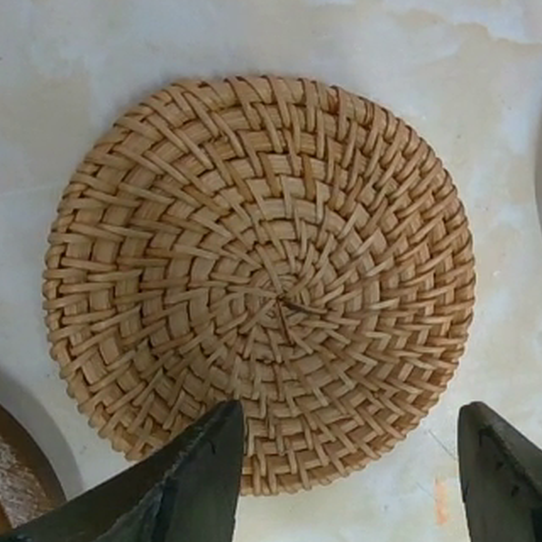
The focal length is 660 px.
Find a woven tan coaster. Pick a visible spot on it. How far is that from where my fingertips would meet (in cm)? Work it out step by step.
Where the fingertips would meet: at (351, 420), depth ≈ 14.9 cm
Woven tan coaster: at (261, 236), depth ≈ 14.2 cm
Forward = object depth - fingertip depth = 14.2 - 14.9 = -0.7 cm
Right of the fingertips ≈ -1.9 cm
Down from the fingertips ≈ -4.0 cm
Distance = √(forward² + right² + down²) = √((-0.7)² + (-1.9)² + (-4.0)²) = 4.5 cm
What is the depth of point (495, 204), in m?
0.166
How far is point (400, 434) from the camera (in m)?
0.164
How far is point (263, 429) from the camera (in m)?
0.154
